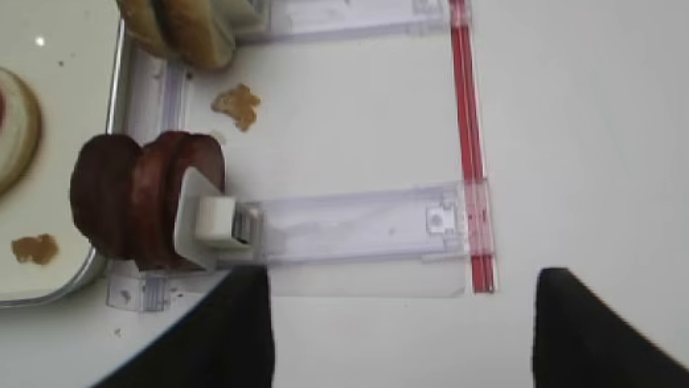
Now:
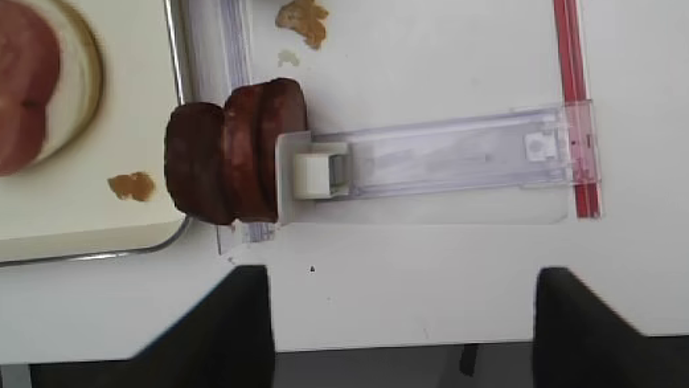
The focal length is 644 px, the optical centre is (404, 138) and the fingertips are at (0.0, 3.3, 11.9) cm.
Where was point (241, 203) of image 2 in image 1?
[139, 226]
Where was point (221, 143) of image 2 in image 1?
[133, 172]
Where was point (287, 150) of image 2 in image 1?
[196, 188]
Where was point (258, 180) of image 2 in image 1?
[161, 207]
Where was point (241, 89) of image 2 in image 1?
[164, 133]
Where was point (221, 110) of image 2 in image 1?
[141, 149]
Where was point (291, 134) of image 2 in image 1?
[202, 175]
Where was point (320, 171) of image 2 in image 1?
[224, 211]
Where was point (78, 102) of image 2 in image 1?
[5, 160]
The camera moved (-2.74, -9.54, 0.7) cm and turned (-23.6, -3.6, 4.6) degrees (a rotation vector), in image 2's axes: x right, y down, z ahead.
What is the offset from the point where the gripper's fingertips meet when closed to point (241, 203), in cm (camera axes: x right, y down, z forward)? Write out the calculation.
Match in image 1: (139, 226)
Lens distortion: small
Corrected for the turn = (139, 226) rotated by (23.6, 3.6, -4.6) degrees = (177, -23)
Disparity in y = -23 - 203 = -226 px
Pixels from centre = -23 - 138 = -161 px
Depth = (focal length * move down - pixels from centre * move ahead) / disparity = (644 * (-9.54) - (-161) * 0.7) / (-226) = (-6143.76 - (-112.7)) / (-226) = -6031.06 / (-226) = 26.7 cm
Right of the camera = (x - centre x) * depth / focal length = (241 - 404) * 26.7 / 644 = -6.8 cm
Down from the camera = (y - centre y) * depth / focal length = (203 - 138) * 26.7 / 644 = 2.7 cm
Offset = (right, down, depth) - fingertips = (-6.8, 2.7, 26.7) - (0.0, 3.3, 11.9) = (-6.8, -0.6, 14.8) cm
Between the fingers? no
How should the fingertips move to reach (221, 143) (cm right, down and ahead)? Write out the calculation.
Match in image 1: (133, 172)
Lens distortion: small
Corrected for the turn = (133, 172) rotated by (23.6, 3.6, -4.6) degrees = (158, -79)
Disparity in y = -79 - 143 = -222 px
Pixels from centre = -79 - 138 = -217 px
Depth = (focal length * move down - pixels from centre * move ahead) / disparity = (644 * (-9.54) - (-217) * 0.7) / (-222) = (-6143.76 - (-151.9)) / (-222) = -5991.86 / (-222) = 27.0 cm
Right of the camera = (x - centre x) * depth / focal length = (221 - 404) * 27.0 / 644 = -7.7 cm
Down from the camera = (y - centre y) * depth / focal length = (143 - 138) * 27.0 / 644 = 0.2 cm
Offset = (right, down, depth) - fingertips = (-7.7, 0.2, 27.0) - (0.0, 3.3, 11.9) = (-7.7, -3.1, 15.1) cm
Between the fingers? no
